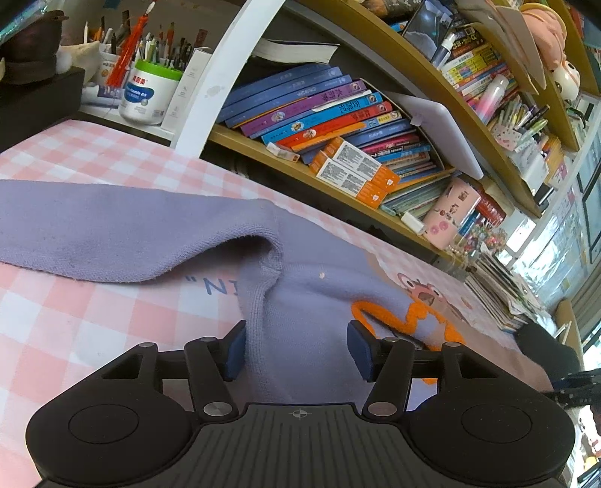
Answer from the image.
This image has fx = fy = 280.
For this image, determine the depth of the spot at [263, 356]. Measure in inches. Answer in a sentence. Seen from the camera, the spot at [263, 356] lies at a depth of 5.6 in.
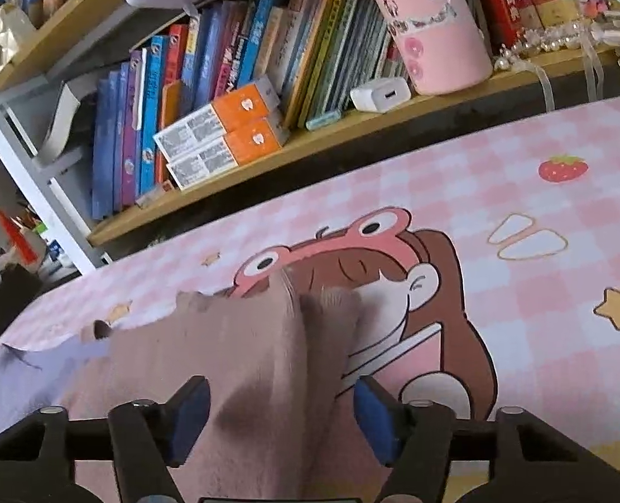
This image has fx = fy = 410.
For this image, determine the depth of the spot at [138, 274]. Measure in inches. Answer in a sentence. Seen from the camera, the spot at [138, 274] lies at a depth of 17.5 in.
